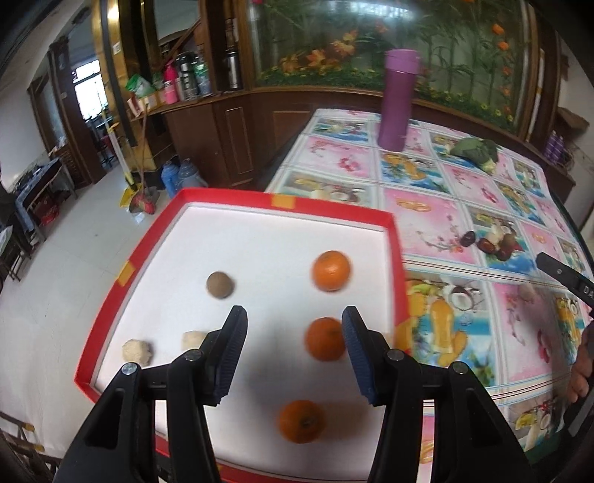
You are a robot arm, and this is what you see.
1. Depth estimate for the red-rimmed tray at (146,238), please. Use centimeters.
21.0cm from the camera.
2. Depth estimate for the brown round fruit at (220,284), please. Use centimeters.
18.5cm from the camera.
3. Depth estimate for point (482,230), please. Use centimeters.
25.5cm from the camera.
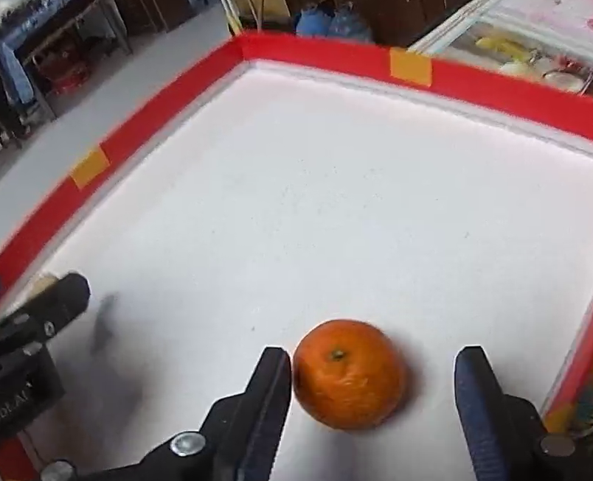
4. Depth estimate for the orange at (350,374), please. Use centimeters.
11.5cm from the camera.
5. Depth estimate for the tray at (524,93), please. Use centimeters.
17.5cm from the camera.
6. Depth estimate for point (395,38), please. Use centimeters.
149.5cm from the camera.
